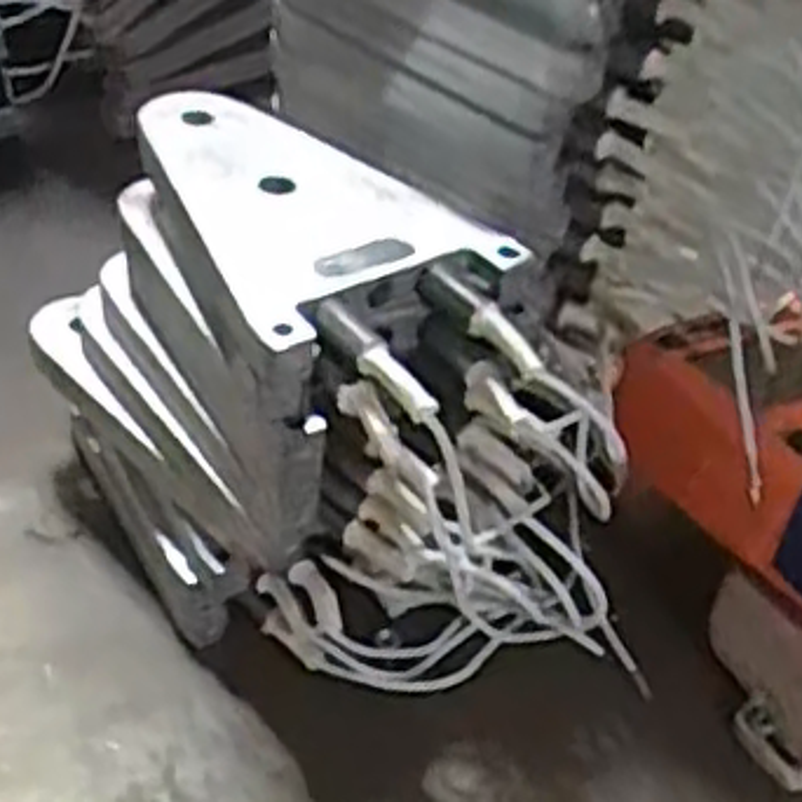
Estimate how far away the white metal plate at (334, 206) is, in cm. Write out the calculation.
Edges: (167, 94), (511, 271)
Actual size ≈ 9.0 cm
Apparent size = √((511 − 167)² + (271 − 94)²) = 387 px
Focal length ≈ 1340 px
Distance = focal length × actual size / apparent size = 1340 × 9.0 / 387 = 31.2 cm
